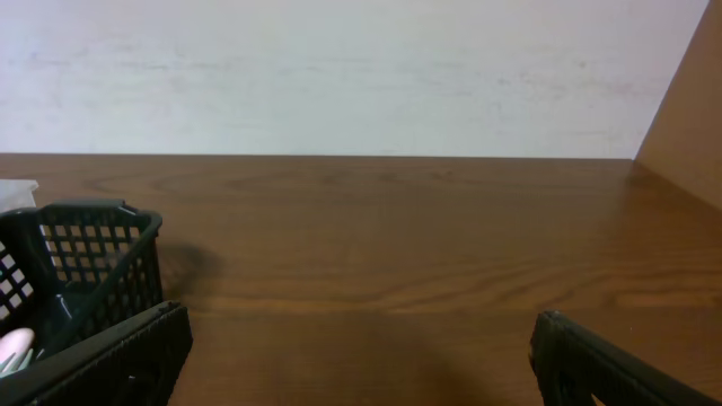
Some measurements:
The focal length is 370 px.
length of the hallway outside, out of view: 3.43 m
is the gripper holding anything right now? no, the gripper's jaws are open with nothing between them.
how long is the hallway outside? the hallway outside is 3.43 m long.
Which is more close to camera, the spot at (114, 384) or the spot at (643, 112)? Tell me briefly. I'd say the spot at (114, 384).
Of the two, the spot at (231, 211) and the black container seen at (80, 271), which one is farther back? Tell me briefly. The spot at (231, 211) is the farther one.
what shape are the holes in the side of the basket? they're small and roughly square, laid out in a grid.
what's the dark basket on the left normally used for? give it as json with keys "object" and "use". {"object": "dark basket", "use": "holding and storing small items"}
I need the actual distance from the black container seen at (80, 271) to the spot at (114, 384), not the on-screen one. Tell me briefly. I'd say 315 mm.
